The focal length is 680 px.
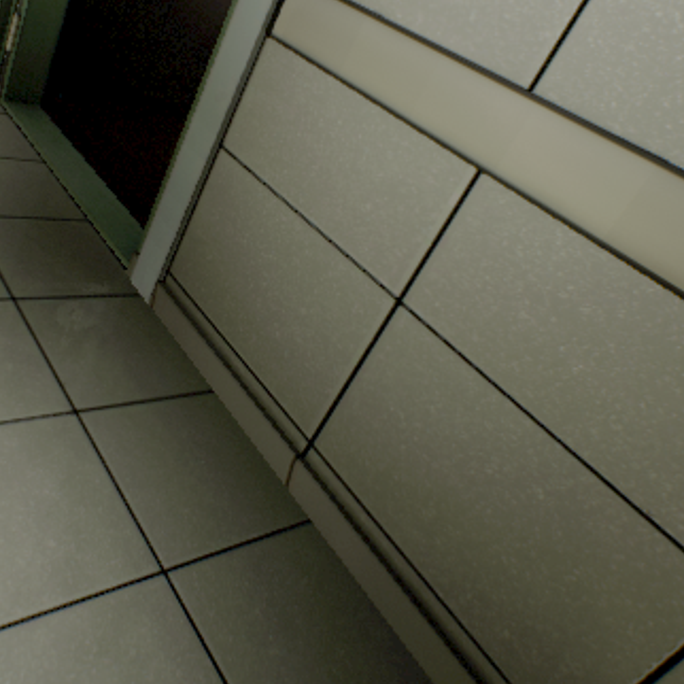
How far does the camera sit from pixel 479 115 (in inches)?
57.6

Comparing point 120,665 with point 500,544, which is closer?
point 120,665

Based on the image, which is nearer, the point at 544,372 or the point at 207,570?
the point at 544,372

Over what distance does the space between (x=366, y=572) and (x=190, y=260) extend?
1074 mm

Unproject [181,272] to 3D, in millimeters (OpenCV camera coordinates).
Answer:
(-549, -238, 2234)

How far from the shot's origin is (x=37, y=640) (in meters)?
1.27

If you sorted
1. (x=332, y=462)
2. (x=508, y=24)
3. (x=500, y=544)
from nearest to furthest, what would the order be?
(x=508, y=24), (x=500, y=544), (x=332, y=462)

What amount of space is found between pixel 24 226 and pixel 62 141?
89 centimetres

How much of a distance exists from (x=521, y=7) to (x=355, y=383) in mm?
941

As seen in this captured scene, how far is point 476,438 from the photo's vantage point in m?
1.61

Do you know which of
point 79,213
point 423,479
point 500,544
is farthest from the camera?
point 79,213

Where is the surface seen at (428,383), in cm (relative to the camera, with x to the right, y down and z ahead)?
(18, 8, 167)

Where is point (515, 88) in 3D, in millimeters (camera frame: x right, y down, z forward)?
(337, -518, 1410)

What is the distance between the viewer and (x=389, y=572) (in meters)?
1.77

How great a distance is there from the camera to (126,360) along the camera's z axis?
2038 millimetres

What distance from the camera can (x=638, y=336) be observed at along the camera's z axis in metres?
1.38

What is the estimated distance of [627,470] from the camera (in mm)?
1420

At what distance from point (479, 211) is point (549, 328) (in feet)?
0.94

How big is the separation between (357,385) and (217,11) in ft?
9.97

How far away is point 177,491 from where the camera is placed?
1.74m

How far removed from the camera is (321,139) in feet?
5.91

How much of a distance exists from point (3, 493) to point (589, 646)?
1.23 metres
